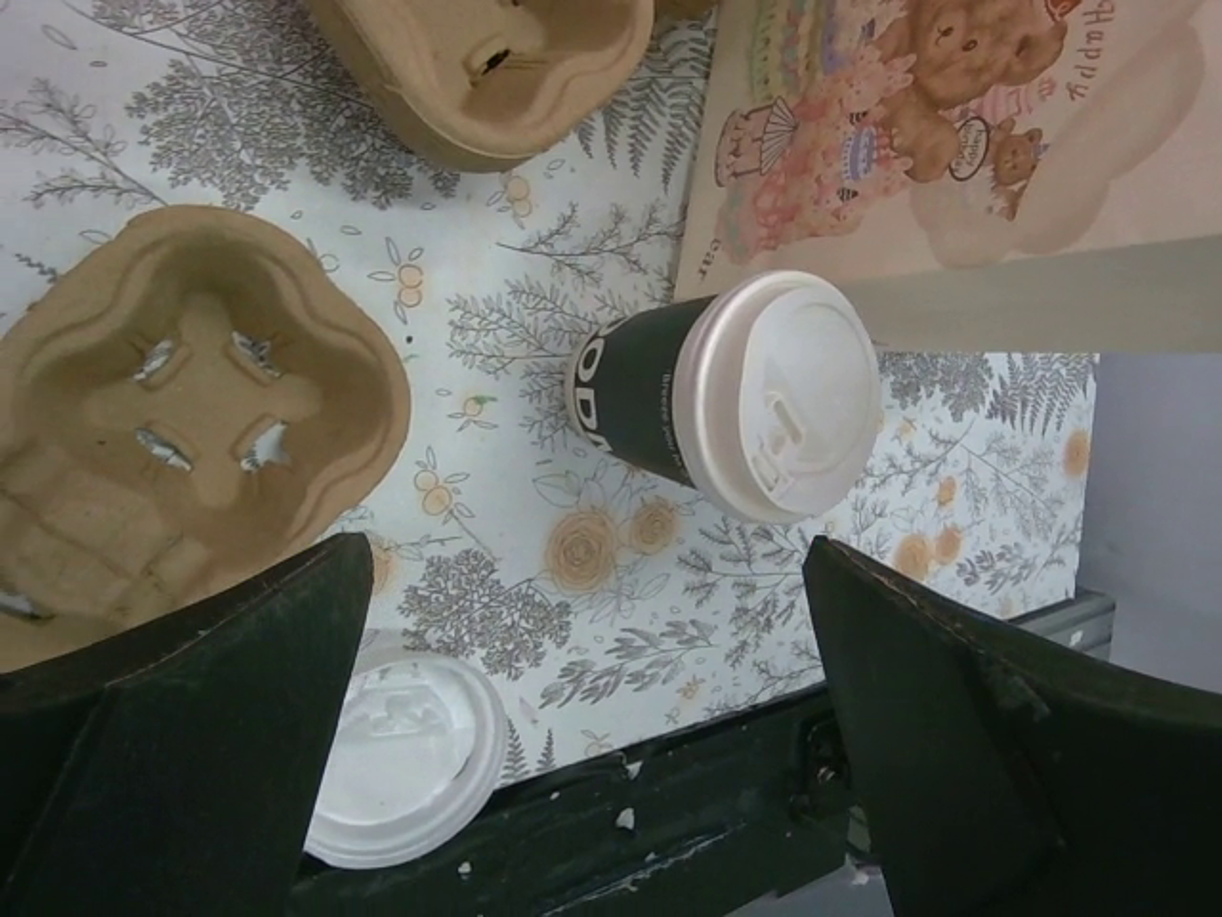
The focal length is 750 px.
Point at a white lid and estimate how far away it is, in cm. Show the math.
Pixel: (417, 753)
Opposite edges: (386, 866), (443, 658)
Size in pixels = √((443 − 386)² + (866 − 658)²) = 216 px
Physical size ≈ 8.8 cm
Distance from the camera = focal length × physical size / size in pixels = 750 × 8.8 / 216 = 30.6 cm
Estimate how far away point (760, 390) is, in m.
0.24
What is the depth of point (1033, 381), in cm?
55.1
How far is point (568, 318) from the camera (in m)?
0.34
